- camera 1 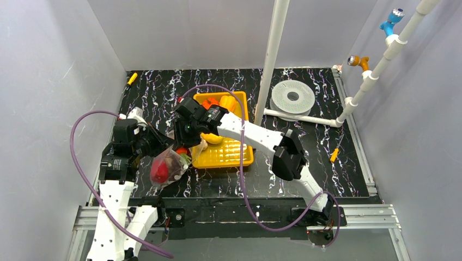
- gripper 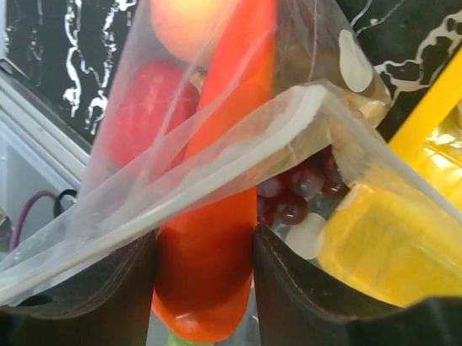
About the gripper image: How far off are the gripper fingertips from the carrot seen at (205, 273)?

~2.7 centimeters

